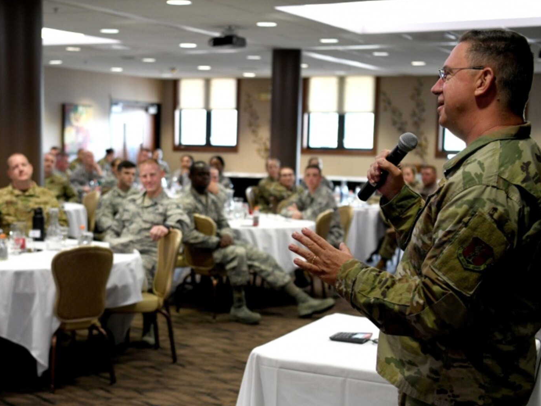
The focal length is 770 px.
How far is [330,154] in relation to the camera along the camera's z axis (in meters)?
20.1

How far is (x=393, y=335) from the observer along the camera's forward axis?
198cm

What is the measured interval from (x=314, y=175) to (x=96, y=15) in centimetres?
345

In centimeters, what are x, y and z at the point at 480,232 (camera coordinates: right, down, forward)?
(50, 7, 184)

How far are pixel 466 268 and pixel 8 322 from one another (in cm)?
403

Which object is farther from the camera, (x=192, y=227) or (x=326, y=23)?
(x=326, y=23)

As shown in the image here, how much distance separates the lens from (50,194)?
23.1ft

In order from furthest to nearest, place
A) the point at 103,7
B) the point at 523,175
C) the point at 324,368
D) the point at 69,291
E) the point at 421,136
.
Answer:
1. the point at 421,136
2. the point at 103,7
3. the point at 69,291
4. the point at 324,368
5. the point at 523,175

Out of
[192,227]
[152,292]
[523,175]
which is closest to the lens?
[523,175]

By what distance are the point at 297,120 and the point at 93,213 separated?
4566mm

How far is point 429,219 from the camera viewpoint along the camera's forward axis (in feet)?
6.66

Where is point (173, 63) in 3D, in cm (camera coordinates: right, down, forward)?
(-210, -301, 1677)

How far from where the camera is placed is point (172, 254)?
6.02m

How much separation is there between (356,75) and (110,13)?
34.8 ft

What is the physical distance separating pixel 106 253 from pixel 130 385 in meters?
1.00

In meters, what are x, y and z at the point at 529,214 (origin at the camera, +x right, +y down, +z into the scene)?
(0.64, 0.03, 1.93)

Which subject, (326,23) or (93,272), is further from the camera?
(326,23)

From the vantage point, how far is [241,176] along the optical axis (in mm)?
19718

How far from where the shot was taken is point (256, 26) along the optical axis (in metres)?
10.5

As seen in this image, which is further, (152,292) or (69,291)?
(152,292)

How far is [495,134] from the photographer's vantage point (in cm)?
200

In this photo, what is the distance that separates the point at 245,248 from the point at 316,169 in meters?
1.93

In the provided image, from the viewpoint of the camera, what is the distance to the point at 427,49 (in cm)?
1274
